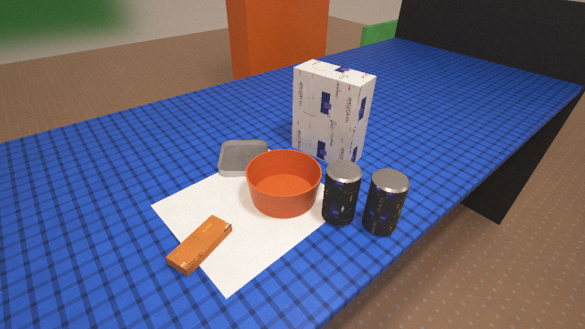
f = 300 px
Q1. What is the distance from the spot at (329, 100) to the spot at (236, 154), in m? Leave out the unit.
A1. 0.278

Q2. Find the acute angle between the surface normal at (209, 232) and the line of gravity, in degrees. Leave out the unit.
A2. 0

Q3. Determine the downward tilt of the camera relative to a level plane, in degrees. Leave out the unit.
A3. 37

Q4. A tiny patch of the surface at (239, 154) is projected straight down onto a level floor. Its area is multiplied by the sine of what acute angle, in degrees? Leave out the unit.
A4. 90

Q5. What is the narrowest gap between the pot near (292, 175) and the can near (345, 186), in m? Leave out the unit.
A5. 0.015

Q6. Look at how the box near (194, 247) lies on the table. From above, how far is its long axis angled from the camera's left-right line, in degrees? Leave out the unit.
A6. 60

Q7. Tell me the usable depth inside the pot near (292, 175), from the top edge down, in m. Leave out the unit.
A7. 0.065

